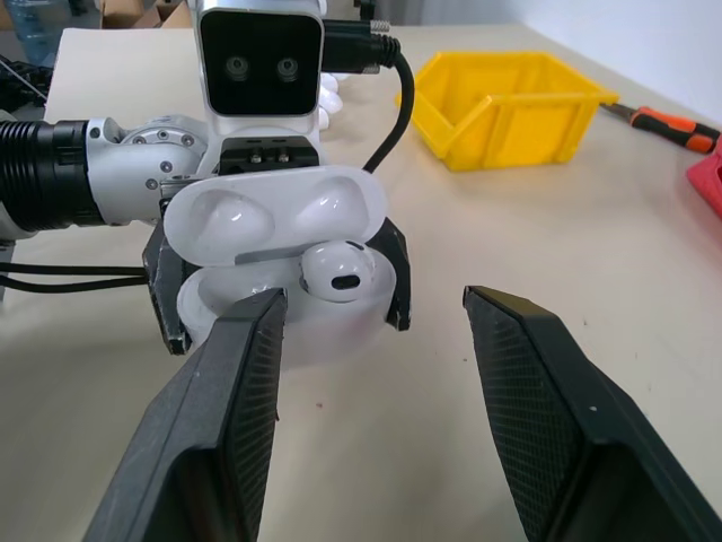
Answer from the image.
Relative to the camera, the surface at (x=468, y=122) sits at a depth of 380 millimetres.
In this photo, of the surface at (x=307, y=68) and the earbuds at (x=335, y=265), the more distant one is the surface at (x=307, y=68).
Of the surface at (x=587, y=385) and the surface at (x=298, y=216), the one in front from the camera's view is the surface at (x=587, y=385).
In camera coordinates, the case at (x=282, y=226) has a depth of 110 millimetres.
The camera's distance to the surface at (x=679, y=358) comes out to 287 millimetres.
